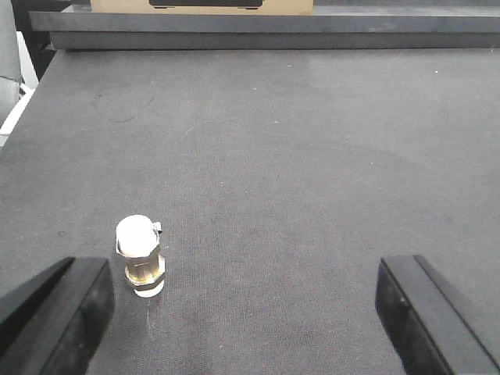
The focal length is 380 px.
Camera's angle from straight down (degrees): 47 degrees
